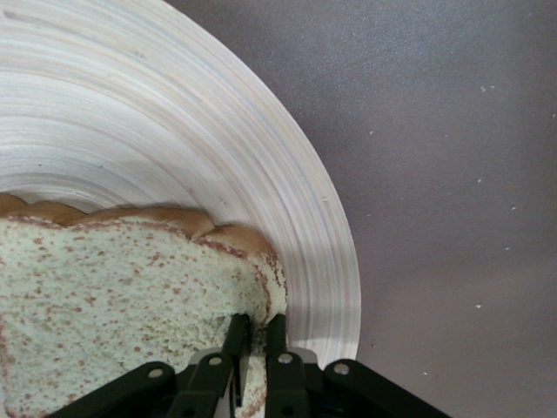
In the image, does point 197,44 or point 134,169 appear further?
point 134,169

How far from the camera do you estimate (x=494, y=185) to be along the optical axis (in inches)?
7.18

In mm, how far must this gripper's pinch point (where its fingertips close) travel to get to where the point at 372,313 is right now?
77

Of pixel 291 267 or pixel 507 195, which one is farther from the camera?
pixel 507 195

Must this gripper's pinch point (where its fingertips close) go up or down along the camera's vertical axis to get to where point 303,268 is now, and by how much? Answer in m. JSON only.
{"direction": "up", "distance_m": 0.033}

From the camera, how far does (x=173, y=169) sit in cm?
14.9

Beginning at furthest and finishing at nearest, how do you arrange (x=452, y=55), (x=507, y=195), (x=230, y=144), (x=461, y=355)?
1. (x=461, y=355)
2. (x=507, y=195)
3. (x=452, y=55)
4. (x=230, y=144)

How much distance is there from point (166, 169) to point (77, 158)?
40 millimetres

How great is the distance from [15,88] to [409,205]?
18.9 centimetres

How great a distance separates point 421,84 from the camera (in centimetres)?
16.5

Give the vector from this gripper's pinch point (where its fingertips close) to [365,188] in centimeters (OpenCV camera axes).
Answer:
(5.6, -7.1, 1.6)

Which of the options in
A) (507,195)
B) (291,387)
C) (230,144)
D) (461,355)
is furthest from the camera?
(461,355)

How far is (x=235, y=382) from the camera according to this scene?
0.414 feet

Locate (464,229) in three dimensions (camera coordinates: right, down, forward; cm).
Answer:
(10.4, 1.1, 19.0)

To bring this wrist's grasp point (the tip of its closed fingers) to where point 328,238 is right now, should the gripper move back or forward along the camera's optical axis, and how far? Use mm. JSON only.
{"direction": "back", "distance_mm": 20}

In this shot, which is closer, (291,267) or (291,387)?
(291,387)

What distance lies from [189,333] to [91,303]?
5.0cm

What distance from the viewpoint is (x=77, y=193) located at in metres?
0.158

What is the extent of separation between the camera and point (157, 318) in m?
0.164

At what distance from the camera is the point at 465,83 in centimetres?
16.6

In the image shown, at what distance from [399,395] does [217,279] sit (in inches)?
3.51

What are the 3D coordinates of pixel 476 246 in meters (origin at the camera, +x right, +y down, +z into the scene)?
(0.113, 0.021, 0.193)

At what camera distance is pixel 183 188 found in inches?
6.05

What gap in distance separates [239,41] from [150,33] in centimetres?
5.0

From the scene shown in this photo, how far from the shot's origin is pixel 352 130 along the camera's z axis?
17.1cm

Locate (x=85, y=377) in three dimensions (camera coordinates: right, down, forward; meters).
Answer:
(-0.104, 0.089, 0.178)

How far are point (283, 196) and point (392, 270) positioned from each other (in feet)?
0.305
